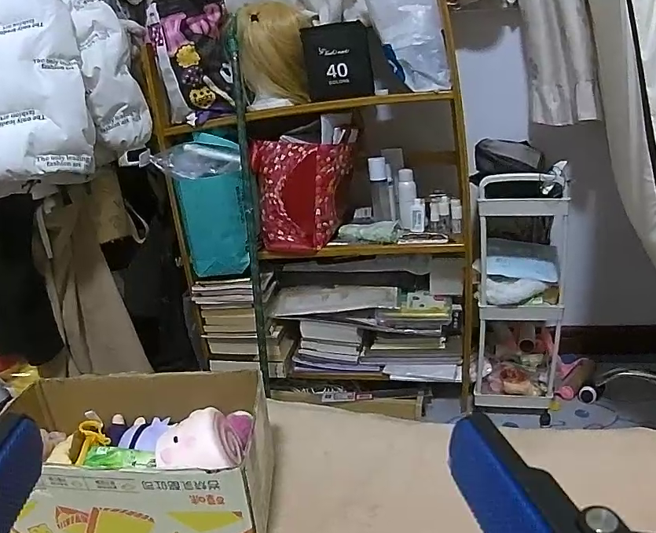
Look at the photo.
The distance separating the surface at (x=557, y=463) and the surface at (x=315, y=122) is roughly 84.2 cm.
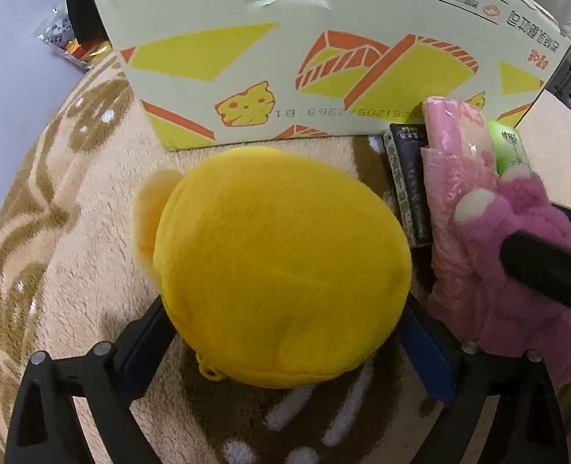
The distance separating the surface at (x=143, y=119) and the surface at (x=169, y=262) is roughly 14.0 cm.
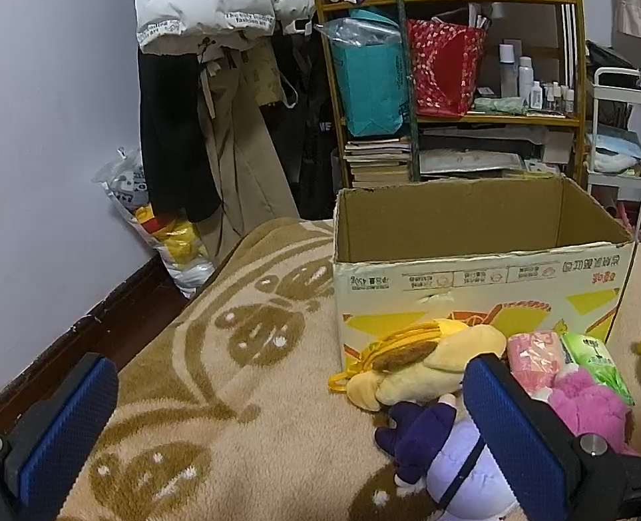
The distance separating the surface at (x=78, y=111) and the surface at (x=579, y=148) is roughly 138.0 cm.
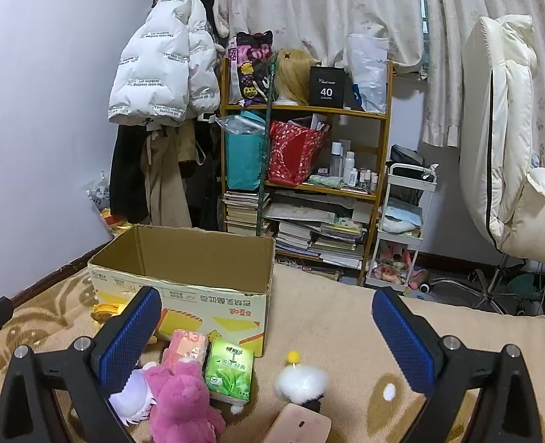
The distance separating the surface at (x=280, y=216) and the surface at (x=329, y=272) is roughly 34.3 cm.
